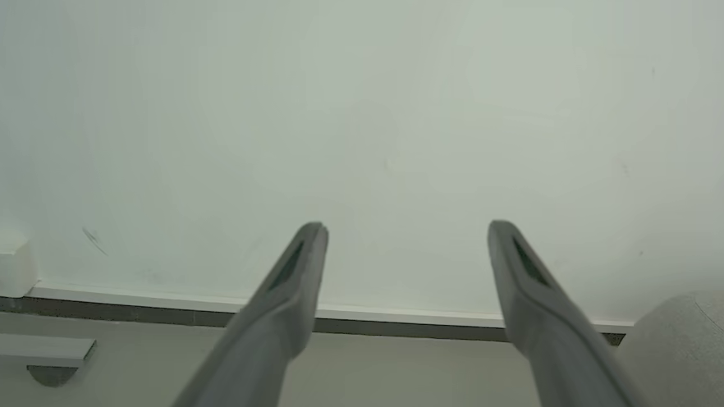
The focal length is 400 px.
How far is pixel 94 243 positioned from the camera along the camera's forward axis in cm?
70.7

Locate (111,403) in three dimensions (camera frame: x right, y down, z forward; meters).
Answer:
(-0.387, 0.309, 0.635)

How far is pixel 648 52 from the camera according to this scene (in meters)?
0.588

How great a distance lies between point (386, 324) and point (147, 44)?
0.632 metres

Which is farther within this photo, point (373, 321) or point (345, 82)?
point (373, 321)

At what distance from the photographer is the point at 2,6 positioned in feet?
1.791

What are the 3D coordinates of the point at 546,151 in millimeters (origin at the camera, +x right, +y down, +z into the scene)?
(317, -90, 660)

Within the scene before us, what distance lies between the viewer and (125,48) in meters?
0.574

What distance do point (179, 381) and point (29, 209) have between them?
371mm

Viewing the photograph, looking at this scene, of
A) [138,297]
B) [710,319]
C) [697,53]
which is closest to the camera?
[710,319]

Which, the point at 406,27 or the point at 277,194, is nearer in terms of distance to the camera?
the point at 406,27

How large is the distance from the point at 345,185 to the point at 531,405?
0.536 m

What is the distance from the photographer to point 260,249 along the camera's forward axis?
72.6 centimetres

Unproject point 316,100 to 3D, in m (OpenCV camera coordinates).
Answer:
(-0.068, -0.156, 0.613)

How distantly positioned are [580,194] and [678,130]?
0.201m

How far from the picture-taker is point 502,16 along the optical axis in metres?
0.565

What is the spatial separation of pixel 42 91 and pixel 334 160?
43.0 centimetres

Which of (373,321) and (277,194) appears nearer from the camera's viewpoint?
(277,194)

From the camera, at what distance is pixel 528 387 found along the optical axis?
2.470 ft

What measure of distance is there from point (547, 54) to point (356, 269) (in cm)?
48.9

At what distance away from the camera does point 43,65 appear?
58.1 cm

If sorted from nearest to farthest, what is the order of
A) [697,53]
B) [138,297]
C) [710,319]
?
[710,319], [697,53], [138,297]

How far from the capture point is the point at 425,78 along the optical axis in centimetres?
60.2
